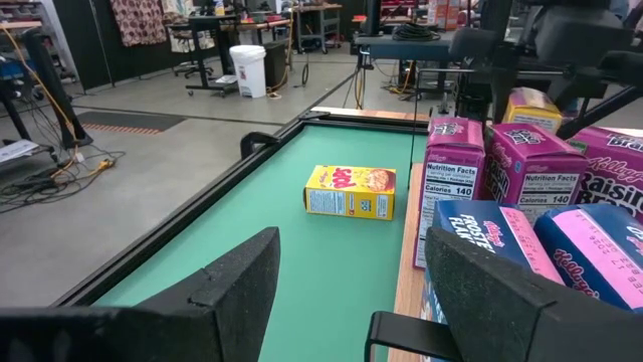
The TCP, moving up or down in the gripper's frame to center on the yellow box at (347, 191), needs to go 10.1 centimeters down.
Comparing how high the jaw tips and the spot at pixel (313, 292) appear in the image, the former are higher.
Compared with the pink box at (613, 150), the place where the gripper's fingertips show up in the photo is lower.
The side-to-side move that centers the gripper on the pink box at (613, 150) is 20.7 centimeters right.
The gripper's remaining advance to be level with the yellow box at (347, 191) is 30.5 centimeters.
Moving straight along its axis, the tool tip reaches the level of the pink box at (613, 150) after 14.1 centimeters.
